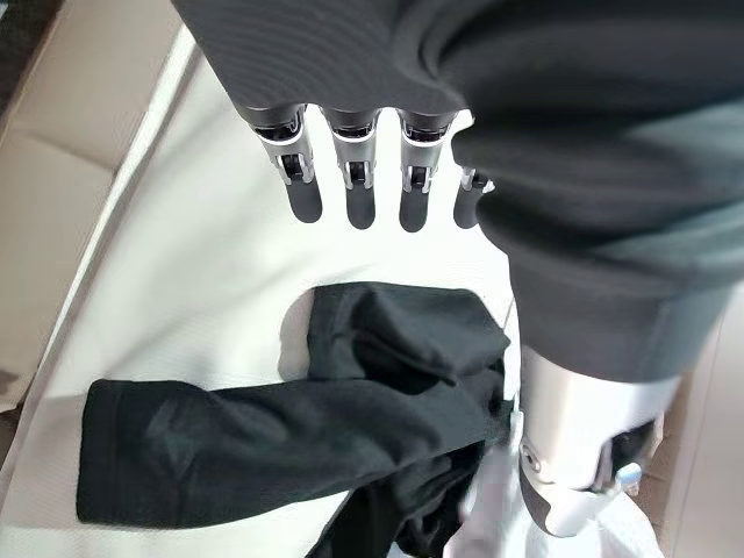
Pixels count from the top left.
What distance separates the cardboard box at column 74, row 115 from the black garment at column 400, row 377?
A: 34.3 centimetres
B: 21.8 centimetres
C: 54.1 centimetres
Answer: A
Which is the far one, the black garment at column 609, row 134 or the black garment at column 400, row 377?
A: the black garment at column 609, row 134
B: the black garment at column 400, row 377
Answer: B
